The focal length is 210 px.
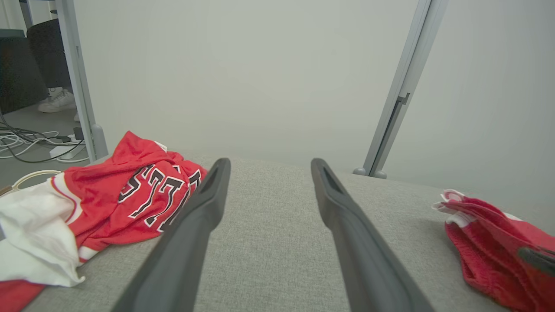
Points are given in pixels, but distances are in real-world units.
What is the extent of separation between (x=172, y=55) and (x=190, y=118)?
0.640ft

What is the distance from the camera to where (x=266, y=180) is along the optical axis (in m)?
0.355

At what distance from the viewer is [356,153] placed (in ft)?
2.274

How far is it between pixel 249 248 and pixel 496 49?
2.542 feet

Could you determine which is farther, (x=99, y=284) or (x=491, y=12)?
(x=491, y=12)

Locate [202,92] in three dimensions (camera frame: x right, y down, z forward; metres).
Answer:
(-0.232, -0.182, 0.656)

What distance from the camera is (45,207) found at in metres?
0.195

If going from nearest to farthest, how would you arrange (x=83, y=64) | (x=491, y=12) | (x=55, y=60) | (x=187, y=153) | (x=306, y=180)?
(x=306, y=180), (x=187, y=153), (x=491, y=12), (x=83, y=64), (x=55, y=60)

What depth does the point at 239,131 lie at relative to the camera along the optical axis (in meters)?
0.699

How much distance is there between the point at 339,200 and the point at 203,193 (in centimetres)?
5.2

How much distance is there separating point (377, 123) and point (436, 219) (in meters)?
0.393

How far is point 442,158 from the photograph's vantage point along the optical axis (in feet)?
2.196

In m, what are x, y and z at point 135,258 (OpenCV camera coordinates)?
(-0.138, 0.105, 0.202)

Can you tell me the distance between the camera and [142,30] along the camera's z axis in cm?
59.7

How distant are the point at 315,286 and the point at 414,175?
0.663 meters

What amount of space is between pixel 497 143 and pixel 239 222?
2.702ft

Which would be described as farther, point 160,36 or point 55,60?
point 55,60

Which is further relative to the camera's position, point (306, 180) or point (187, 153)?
point (187, 153)

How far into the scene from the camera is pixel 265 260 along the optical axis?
0.216 m

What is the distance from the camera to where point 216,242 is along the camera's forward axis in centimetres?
22.9

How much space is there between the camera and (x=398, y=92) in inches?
23.95

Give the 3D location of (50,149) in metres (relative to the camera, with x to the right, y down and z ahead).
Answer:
(-1.093, -0.008, 0.972)

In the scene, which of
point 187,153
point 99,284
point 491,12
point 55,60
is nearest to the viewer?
point 99,284
